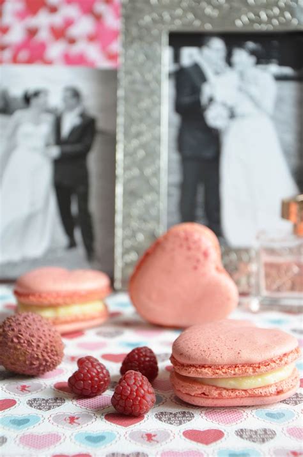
Guess how far the pink macaron located at [234, 364] is from the lens. A rough figure will do. Answer in a sentence.
Answer:
It's roughly 362 mm from the lens.
Find the true width of the heart-shaped pink macaron located at [183, 279]. A rough figure will do. Tell me briefly.
Answer:
Looks like 54 mm.
Estimate the raspberry located at [133, 394]'s real width, not how big it looks in the image. A rough figure will do. Tell me briefly.
Answer:
17 mm wide.
What is the maximum extent of the pink macaron located at [234, 364]? A rough figure will do. Tell me briefly.
Answer:
Around 49 mm long.
Which one is less deep in the scene, the macaron shell located at [231, 344] or the heart-shaped pink macaron located at [183, 279]? Tell me briefly.
Answer:
The macaron shell, I think.
What is the length of the macaron shell located at [231, 344] at its widest or tallest, whichever is longer? A rough figure will do. Tell me briefly.
Answer:
close to 51 mm
